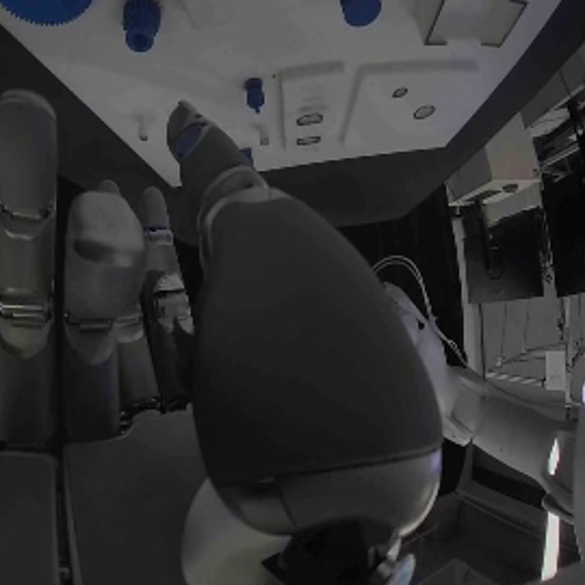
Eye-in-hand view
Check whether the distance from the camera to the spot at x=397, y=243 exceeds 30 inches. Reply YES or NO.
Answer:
YES
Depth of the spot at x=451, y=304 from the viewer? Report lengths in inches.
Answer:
59.6 inches
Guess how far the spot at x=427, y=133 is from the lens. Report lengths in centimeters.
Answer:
31.2 centimeters
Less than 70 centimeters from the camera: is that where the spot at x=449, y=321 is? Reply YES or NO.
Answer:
NO
